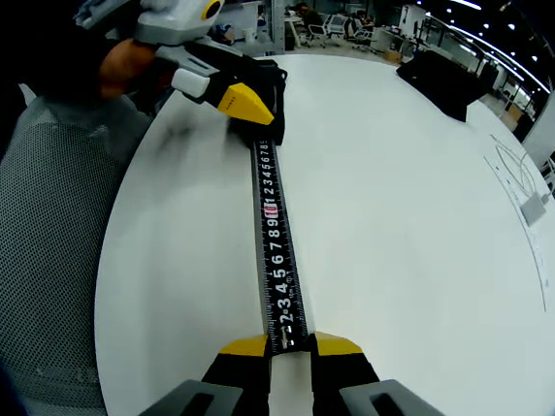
Teleop here, how wide is the black tape measure so I can set the jaws, in inches? Roughly is fine.
1 inch
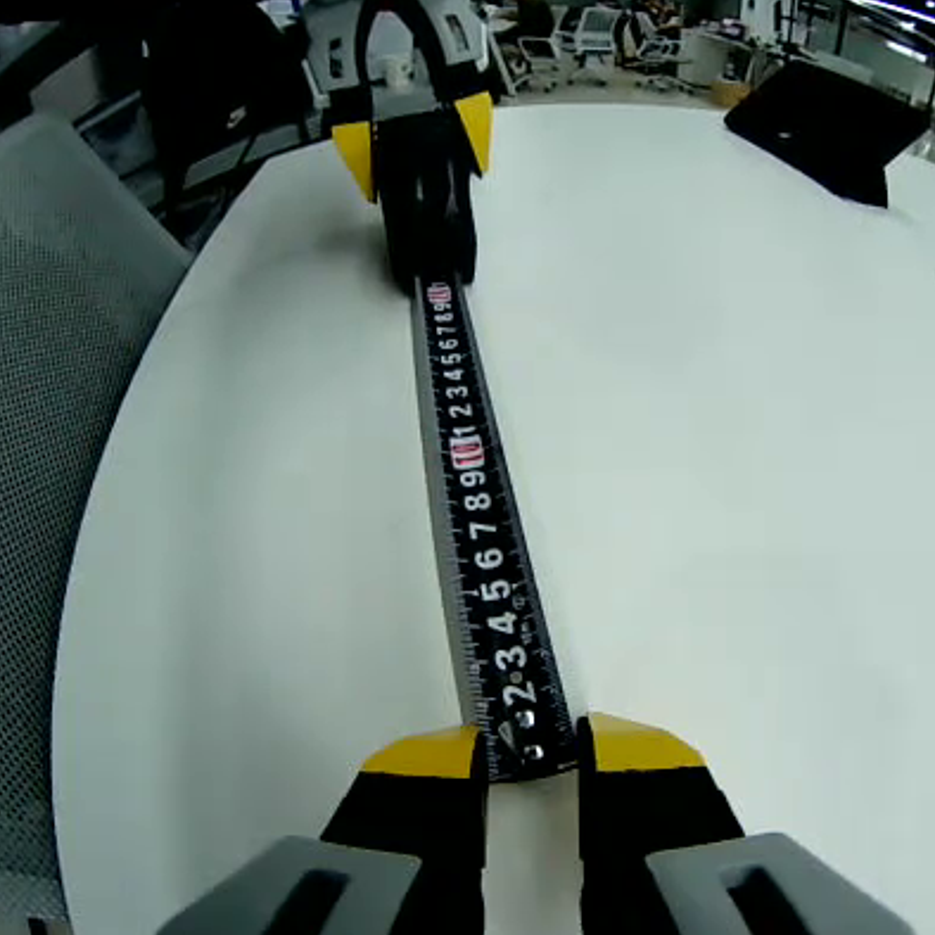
Teleop here, how wide is the tape measure so I can set the jaws?
A: 2 inches
B: 1 inch
B
